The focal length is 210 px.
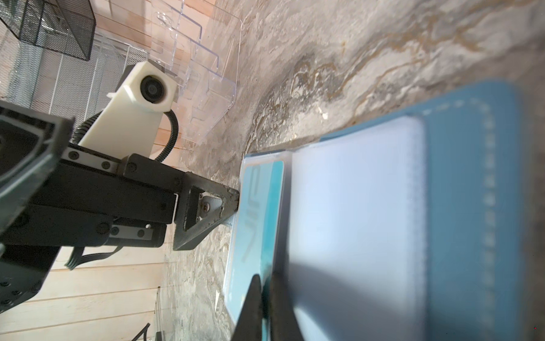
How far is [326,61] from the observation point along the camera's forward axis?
0.358ft

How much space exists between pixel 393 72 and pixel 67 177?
19.5cm

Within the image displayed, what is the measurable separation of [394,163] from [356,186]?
1.4 cm

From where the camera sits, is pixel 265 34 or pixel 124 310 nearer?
pixel 265 34

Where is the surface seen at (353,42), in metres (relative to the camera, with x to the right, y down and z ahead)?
(0.037, -0.056, 0.095)

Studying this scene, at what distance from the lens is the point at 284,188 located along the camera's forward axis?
0.100 metres

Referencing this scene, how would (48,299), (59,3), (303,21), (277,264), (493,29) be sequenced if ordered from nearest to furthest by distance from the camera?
(493,29)
(277,264)
(303,21)
(59,3)
(48,299)

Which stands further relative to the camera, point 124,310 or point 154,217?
point 124,310

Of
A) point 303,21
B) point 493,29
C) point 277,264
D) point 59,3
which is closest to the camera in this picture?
point 493,29

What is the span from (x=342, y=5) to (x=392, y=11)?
0.033 meters

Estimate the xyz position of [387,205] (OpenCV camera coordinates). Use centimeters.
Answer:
(3.5, 1.0, 6.5)

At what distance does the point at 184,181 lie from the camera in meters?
0.192

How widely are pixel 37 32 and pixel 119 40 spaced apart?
0.187 m

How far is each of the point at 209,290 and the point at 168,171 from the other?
13.0 centimetres

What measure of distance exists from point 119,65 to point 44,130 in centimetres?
68.6

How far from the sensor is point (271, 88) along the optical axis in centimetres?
16.0

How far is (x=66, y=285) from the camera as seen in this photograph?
23.10 inches

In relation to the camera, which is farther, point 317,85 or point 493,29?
point 317,85

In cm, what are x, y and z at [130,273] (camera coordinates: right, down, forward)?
(-47.1, 31.9, 66.7)

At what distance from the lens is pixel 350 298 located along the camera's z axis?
70 millimetres

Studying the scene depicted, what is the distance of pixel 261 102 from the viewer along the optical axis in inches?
6.75

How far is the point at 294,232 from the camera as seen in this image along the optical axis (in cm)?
9.4

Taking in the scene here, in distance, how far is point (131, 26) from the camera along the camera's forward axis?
23.18 inches
